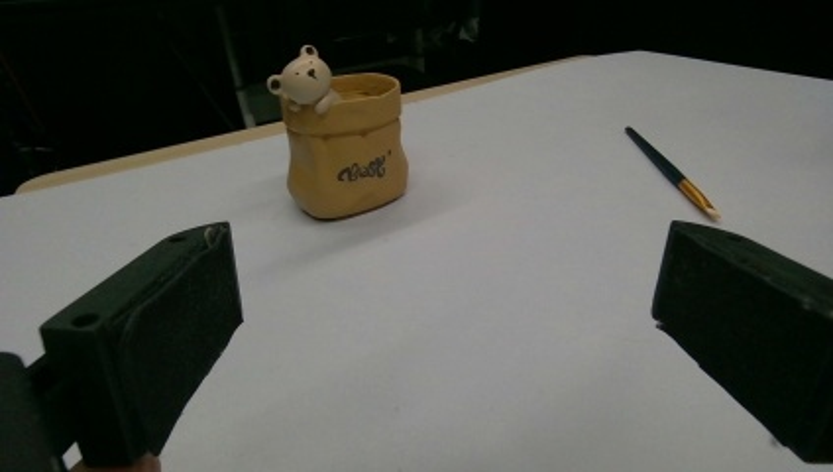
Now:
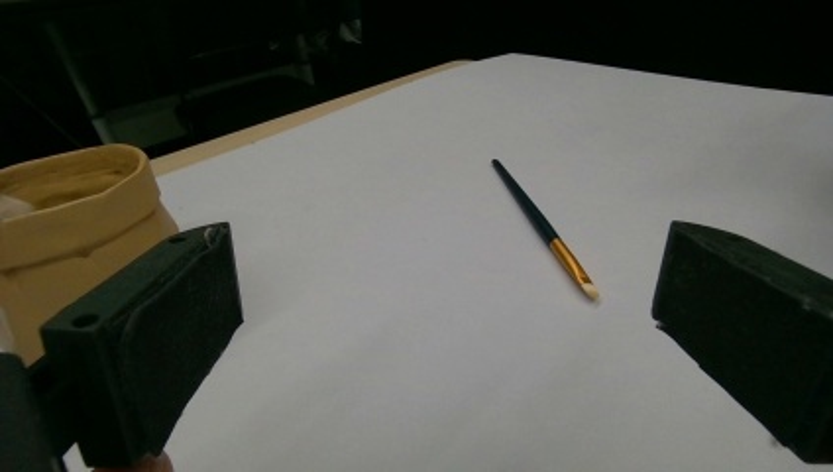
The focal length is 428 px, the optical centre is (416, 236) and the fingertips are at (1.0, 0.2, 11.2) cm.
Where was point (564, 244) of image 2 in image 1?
[692, 184]
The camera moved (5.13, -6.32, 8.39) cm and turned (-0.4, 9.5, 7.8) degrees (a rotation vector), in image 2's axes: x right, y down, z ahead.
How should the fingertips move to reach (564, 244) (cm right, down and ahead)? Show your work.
Match in image 1: (692, 184)
Lens distortion: small
Without the rotation = (692, 184) rotated by (0.4, -9.5, -7.8) degrees = (592, 156)
Parallax in y = 156 - 244 = -88 px
Pixels from centre = 156 - 236 = -80 px
Depth = (focal length * move down - pixels from centre * move ahead) / parallax = (428 * (-6.32) - (-80) * 8.39) / (-88) = (-2704.96 - (-671.2)) / (-88) = -2033.76 / (-88) = 23.1 cm
Right of the camera = (x - centre x) * depth / focal length = (564 - 416) * 23.1 / 428 = 8.0 cm
Down from the camera = (y - centre y) * depth / focal length = (244 - 236) * 23.1 / 428 = 0.4 cm
Offset = (right, down, depth) - fingertips = (8.0, 0.4, 23.1) - (1.0, 0.2, 11.2) = (7.0, 0.2, 11.9) cm
If I closed now, would that point be between the fingertips? no
